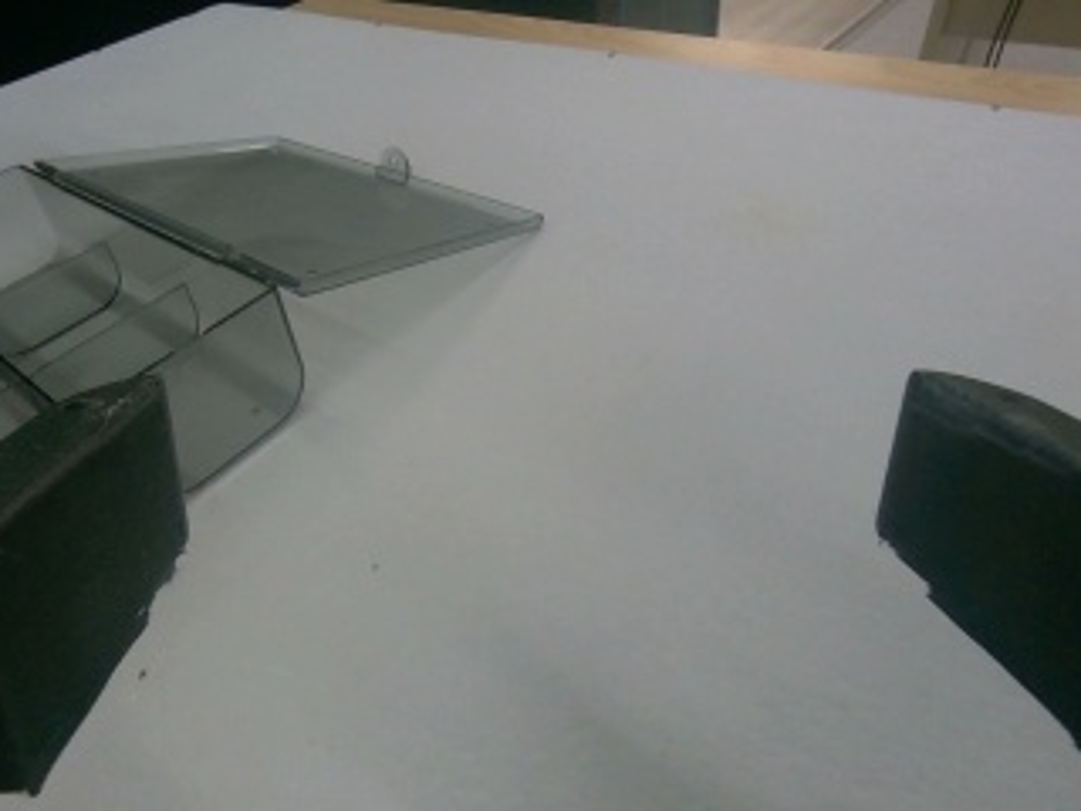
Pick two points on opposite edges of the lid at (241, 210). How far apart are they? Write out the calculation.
Physical span ~ 16.2 cm
Edge pixels: (90, 197), (513, 236)
Span in the image = sqrt((513 - 90)**2 + (236 - 197)**2) = 425 px
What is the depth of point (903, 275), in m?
0.254
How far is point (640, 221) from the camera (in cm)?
29.8
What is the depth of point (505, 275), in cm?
28.1
